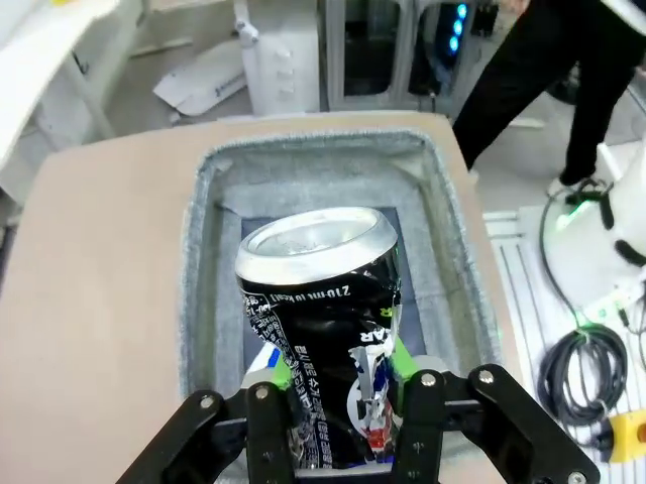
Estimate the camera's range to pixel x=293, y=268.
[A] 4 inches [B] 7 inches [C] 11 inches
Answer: [A]
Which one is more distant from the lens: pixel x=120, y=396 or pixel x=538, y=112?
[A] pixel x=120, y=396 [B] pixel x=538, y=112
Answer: [B]
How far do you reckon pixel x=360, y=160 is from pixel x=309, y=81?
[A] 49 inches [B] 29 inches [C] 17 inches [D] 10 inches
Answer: [A]
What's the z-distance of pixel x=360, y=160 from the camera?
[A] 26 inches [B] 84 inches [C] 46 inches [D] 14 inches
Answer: [D]
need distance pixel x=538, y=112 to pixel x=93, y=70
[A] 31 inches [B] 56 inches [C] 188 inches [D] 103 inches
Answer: [D]
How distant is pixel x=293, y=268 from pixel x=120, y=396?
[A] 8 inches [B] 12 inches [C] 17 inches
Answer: [B]
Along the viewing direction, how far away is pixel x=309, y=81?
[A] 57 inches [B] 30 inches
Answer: [A]
